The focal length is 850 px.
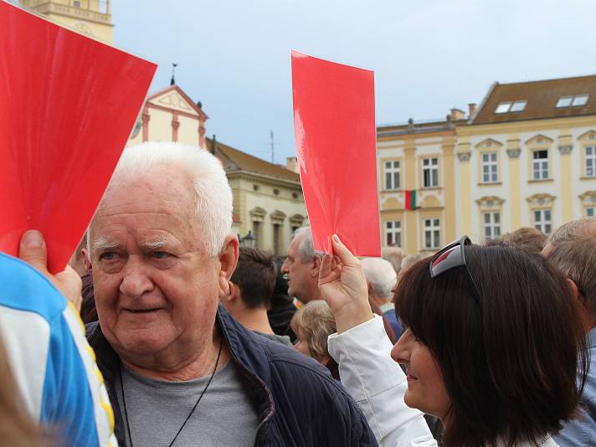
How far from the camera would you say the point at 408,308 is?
212 cm

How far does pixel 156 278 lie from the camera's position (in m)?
2.05

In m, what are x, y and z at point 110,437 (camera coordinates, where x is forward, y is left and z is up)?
(1.24, 0.27, -0.31)

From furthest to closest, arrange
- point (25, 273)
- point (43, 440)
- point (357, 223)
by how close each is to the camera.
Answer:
point (357, 223) > point (25, 273) > point (43, 440)

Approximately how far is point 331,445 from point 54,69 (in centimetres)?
115

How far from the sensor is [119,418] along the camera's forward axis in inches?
79.3

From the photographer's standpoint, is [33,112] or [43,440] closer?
[43,440]

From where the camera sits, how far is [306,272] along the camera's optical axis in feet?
17.1

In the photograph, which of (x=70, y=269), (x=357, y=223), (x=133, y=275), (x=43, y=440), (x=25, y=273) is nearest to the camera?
(x=43, y=440)

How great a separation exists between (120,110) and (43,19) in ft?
0.73

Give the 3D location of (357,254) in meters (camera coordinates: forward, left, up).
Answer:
(2.54, -0.18, -0.09)

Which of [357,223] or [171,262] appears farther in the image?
[357,223]

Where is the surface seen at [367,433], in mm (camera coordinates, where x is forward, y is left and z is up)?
(2256, -183, -556)

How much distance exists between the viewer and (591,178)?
126 feet

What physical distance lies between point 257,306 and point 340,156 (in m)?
2.25

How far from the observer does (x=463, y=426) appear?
6.52ft

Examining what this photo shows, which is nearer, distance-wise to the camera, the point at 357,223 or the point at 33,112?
the point at 33,112

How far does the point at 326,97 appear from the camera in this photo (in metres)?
2.44

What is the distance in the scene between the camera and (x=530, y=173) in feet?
129

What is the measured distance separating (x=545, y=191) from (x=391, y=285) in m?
35.1

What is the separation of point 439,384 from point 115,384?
80cm

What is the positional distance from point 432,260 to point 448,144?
39.0 m

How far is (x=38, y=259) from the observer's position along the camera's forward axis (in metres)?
1.59
